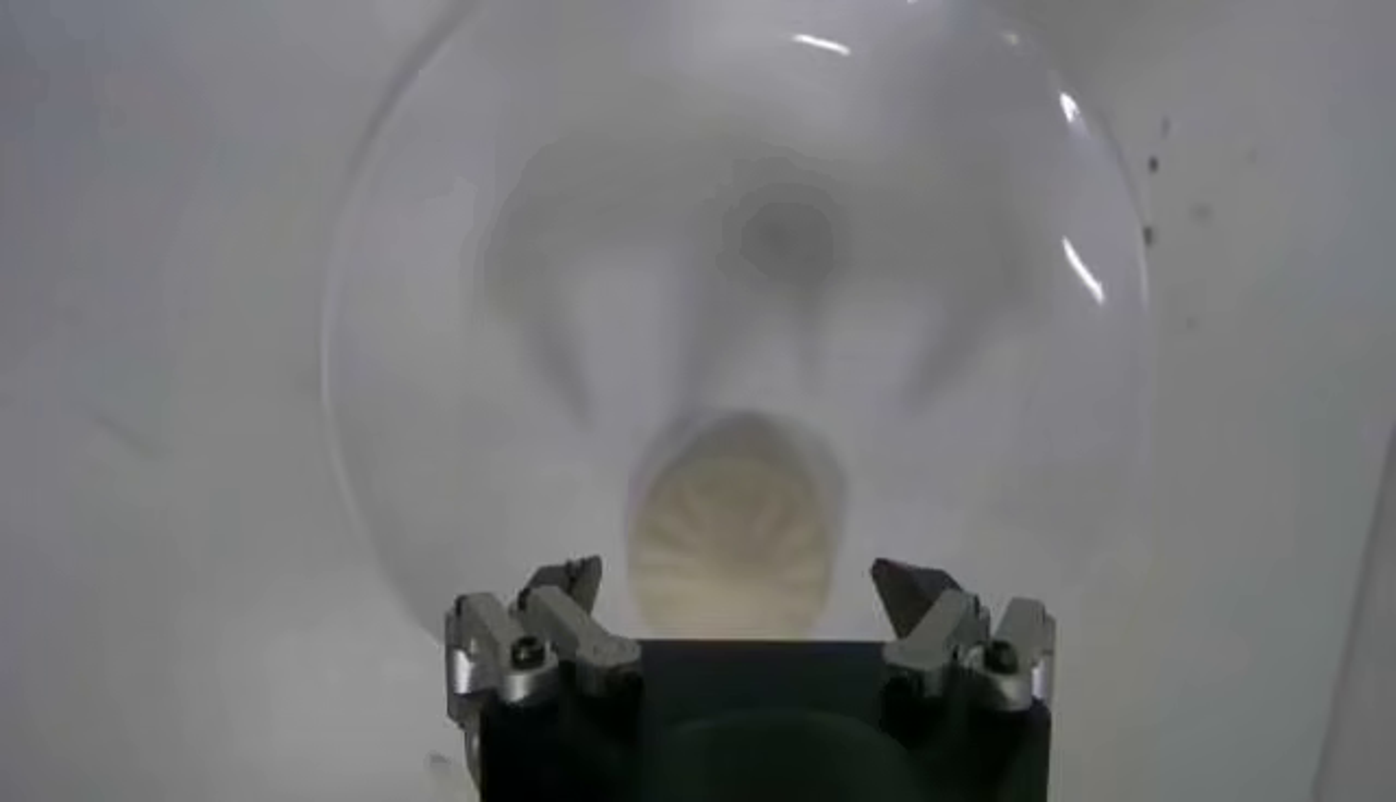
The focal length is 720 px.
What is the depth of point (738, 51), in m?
0.267
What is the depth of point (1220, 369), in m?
0.323
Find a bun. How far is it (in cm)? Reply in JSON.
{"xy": [738, 524], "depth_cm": 29.3}
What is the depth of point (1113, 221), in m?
0.296
